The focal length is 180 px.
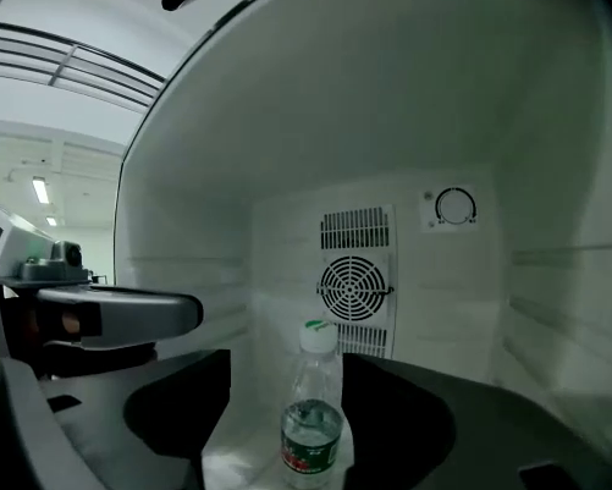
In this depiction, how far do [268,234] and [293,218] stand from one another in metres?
0.052

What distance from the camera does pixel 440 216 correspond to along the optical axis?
18.4 cm

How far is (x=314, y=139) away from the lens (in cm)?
15.6

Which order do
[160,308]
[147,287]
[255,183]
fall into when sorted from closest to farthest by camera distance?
1. [160,308]
2. [147,287]
3. [255,183]

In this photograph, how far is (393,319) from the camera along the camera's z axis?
0.197 m

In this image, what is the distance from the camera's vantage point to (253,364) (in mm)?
290

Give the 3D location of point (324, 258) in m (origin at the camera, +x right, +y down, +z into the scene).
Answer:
(0.024, 0.017, 0.244)

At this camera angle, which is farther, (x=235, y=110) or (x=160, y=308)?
(x=235, y=110)

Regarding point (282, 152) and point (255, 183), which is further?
point (255, 183)

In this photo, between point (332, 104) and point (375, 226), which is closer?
point (332, 104)

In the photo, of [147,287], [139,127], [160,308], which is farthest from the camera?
[147,287]

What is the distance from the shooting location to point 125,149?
0.438 ft

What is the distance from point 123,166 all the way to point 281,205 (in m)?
0.216

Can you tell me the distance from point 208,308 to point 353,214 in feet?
0.769

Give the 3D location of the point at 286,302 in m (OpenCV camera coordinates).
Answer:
(-0.028, 0.086, 0.268)

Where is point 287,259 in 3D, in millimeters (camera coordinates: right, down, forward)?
(-27, 22, 273)

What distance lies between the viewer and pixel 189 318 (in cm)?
10.6

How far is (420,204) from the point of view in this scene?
19.5 centimetres

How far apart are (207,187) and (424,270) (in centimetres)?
28.1

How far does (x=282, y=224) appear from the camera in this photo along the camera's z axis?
281 millimetres

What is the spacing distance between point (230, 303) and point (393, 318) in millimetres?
230

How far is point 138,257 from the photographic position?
0.506 ft

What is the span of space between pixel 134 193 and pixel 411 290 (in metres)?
0.326
